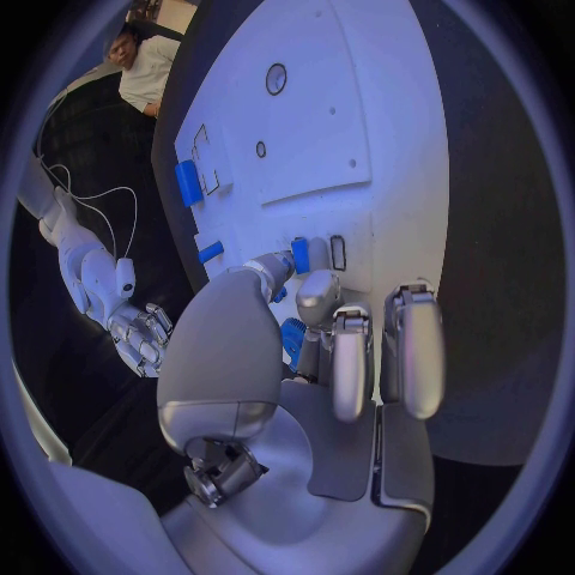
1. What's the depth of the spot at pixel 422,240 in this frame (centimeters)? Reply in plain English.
From the viewpoint of this photo, the spot at pixel 422,240 is 8.8 cm away.
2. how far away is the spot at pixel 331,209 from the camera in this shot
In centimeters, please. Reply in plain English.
From the viewpoint of this photo, the spot at pixel 331,209 is 11.9 cm away.
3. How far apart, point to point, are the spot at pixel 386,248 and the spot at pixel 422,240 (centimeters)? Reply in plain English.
The direct distance between the spot at pixel 386,248 and the spot at pixel 422,240 works out to 2.7 cm.
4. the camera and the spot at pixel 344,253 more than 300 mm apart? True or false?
False
